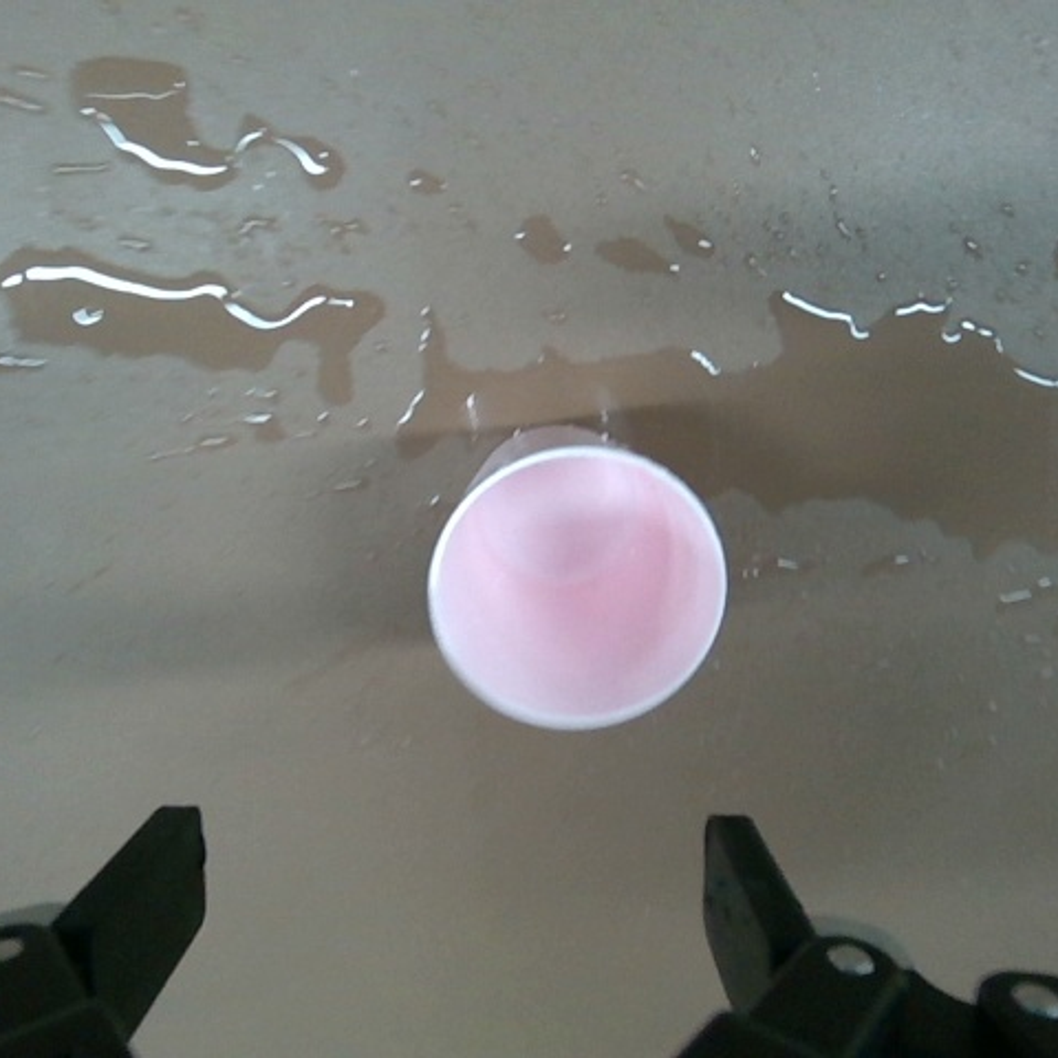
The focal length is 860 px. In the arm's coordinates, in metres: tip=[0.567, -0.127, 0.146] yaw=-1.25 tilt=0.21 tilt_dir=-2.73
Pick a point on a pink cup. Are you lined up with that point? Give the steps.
Pink cup: pixel (578, 571)
Where the gripper would land: (471, 591)
Offset right in the picture: about 0.038 m
Offset up in the picture: about 0.007 m
Picture right, in the arm's axes = (cos(yaw), sin(yaw)) = (cos(-1.25), sin(-1.25)) = (0.315, -0.949)
Picture up, in the arm's axes = (-sin(yaw), cos(yaw)) = (0.949, 0.315)
Move = offset right * picture right + offset up * picture up = 0.038 * (0.315, -0.949) + 0.007 * (0.949, 0.315) = (0.019, -0.034) m
New position = tip + move = (0.567, -0.127) + (0.019, -0.034) = (0.586, -0.161) m
Length of the move = sqrt(0.019^2 + (-0.034)^2) = 0.039 m
Lined up (within 0.02 m)? 0.039 >= 0.02, so no
